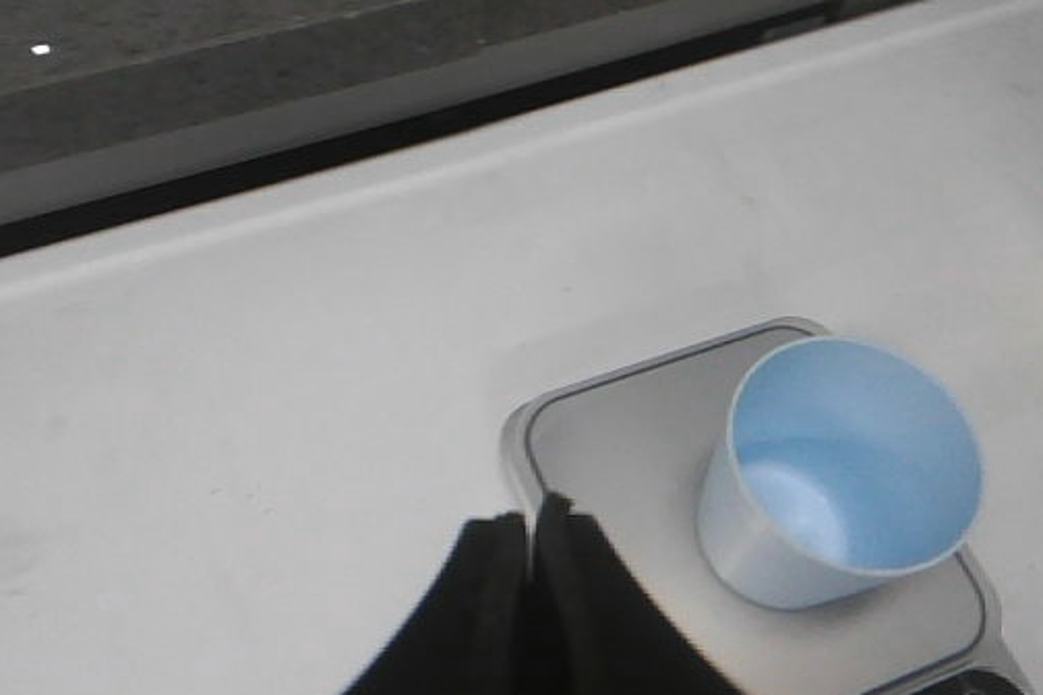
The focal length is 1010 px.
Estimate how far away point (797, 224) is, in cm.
48.4
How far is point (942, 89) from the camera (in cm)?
53.5
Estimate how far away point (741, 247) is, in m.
0.47
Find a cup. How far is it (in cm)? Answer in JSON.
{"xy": [841, 489], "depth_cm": 35.5}
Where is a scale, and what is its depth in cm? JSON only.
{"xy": [901, 679], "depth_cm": 35.3}
